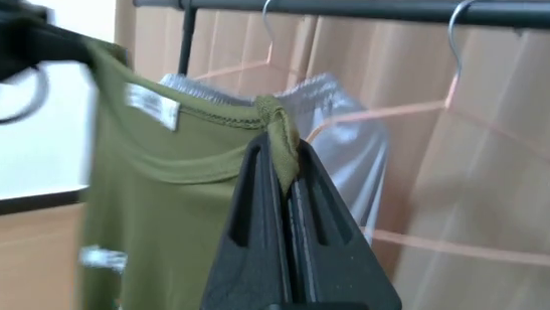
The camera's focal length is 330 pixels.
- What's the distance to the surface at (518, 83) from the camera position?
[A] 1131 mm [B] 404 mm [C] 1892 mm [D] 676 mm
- [B]
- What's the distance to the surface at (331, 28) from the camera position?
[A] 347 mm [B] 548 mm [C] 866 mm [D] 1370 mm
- [B]
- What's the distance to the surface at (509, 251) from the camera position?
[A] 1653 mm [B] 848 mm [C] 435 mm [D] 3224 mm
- [C]
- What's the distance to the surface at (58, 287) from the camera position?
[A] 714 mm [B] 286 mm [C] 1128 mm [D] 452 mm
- [C]
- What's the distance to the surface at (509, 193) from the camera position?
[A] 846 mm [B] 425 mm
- [B]
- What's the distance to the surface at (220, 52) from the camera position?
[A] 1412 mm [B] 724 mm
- [B]
